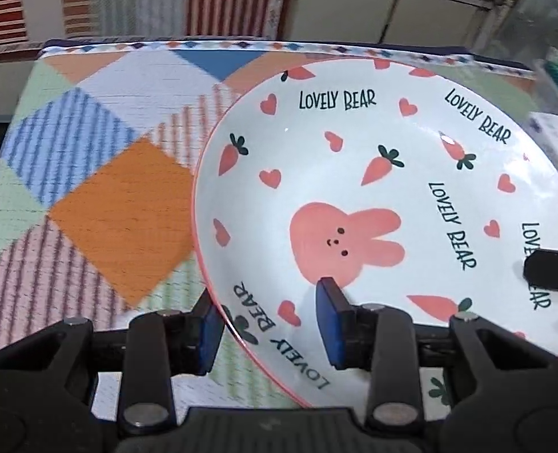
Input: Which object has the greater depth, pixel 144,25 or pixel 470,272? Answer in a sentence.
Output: That's pixel 144,25.
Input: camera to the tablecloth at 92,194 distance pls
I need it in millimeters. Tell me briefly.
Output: Roughly 354mm.
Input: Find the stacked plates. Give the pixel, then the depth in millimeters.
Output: This photo doesn't show any stacked plates.
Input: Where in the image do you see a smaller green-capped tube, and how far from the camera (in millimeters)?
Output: I'd need a view that shows the smaller green-capped tube, and this one doesn't.
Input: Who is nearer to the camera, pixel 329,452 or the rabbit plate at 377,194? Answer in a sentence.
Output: That would be pixel 329,452.
